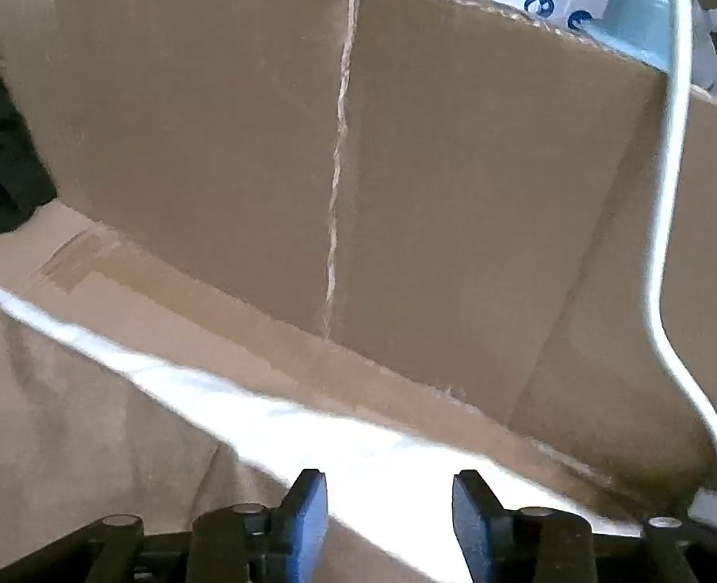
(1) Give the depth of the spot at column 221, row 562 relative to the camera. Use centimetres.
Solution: I'd say 7 cm.
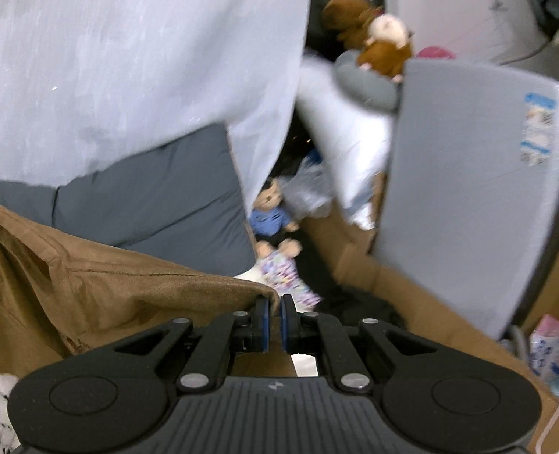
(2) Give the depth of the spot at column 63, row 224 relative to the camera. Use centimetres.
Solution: I'd say 53 cm.
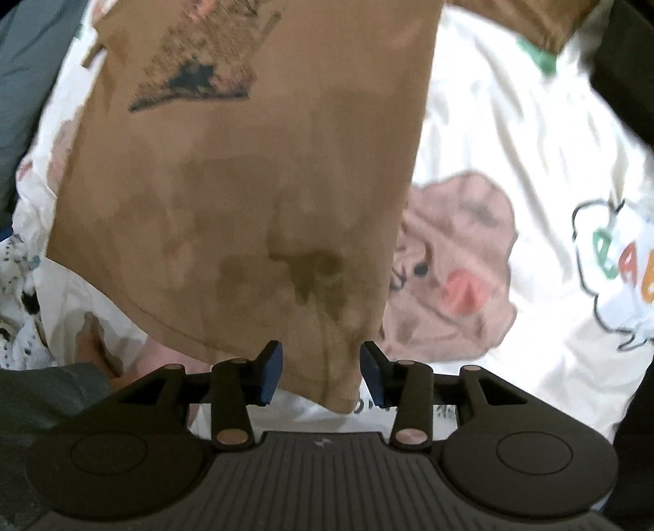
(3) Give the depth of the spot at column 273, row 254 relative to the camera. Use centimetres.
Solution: I'd say 25 cm.
